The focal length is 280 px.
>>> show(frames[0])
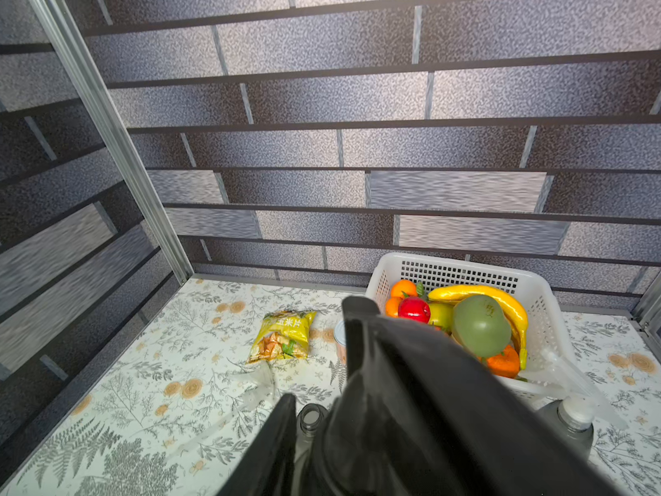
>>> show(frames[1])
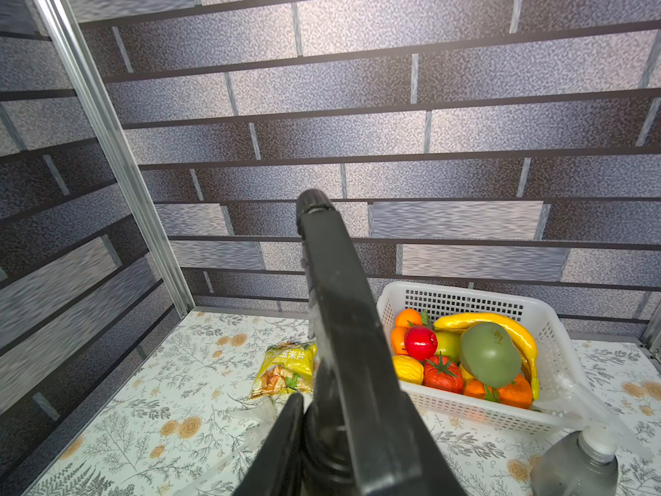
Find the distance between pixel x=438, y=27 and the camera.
45.3 cm.
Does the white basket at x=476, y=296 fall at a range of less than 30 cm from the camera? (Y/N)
N.
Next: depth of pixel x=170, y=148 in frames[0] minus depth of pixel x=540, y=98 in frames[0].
21.6 cm.
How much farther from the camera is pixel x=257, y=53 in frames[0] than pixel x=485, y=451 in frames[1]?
8.2 cm.
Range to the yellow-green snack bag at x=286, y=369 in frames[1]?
57.4 cm.
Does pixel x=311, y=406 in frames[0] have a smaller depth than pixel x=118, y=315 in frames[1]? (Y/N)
Y.
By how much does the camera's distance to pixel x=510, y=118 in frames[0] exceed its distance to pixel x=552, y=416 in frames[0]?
14.8 cm.
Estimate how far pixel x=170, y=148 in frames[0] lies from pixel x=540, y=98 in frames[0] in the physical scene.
76.2 cm.
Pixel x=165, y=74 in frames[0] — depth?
57.9 cm.
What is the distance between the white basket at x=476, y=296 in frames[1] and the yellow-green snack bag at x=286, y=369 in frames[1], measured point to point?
43.8 cm.
